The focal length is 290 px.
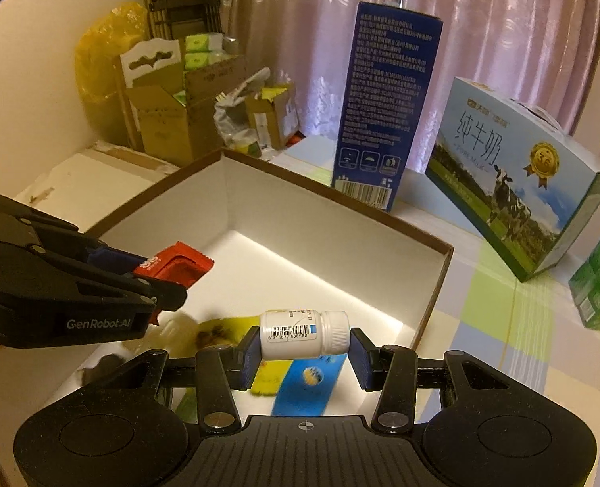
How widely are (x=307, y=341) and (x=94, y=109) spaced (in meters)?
1.583

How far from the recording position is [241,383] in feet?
0.300

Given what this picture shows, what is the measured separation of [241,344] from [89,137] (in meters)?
1.608

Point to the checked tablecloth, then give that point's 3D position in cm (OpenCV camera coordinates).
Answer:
(505,326), at (25.4, 9.9, 29.2)

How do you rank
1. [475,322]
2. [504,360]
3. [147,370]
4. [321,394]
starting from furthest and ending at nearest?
[475,322], [504,360], [321,394], [147,370]

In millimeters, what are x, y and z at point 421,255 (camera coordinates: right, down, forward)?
(100, 9, 231)

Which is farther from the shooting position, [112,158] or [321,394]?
[112,158]

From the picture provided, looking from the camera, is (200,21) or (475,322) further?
(200,21)

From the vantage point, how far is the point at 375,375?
9.2 centimetres

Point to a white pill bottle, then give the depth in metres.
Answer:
(304,334), 0.130 metres

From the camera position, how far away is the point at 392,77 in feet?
0.911

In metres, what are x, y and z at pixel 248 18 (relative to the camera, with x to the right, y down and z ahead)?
(-0.286, -1.249, 1.271)

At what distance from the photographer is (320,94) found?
4.560 ft

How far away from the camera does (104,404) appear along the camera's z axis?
0.052 m

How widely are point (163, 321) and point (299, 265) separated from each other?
162mm

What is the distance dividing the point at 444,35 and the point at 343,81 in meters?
0.551

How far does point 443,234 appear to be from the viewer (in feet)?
1.320

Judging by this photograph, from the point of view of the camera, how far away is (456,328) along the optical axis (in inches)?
11.48

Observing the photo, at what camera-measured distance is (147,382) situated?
0.067m
